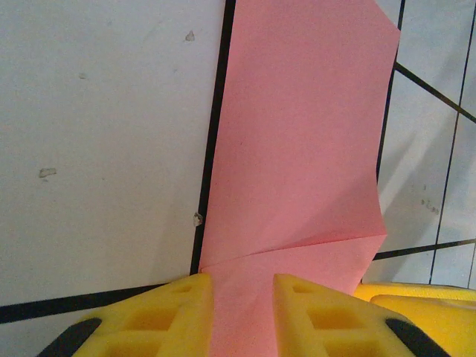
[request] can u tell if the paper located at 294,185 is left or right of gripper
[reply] Right.
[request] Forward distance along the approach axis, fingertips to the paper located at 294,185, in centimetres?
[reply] ~3.2 cm.
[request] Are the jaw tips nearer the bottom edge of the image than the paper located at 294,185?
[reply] Yes.
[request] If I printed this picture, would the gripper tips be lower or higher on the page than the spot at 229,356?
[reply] Higher.
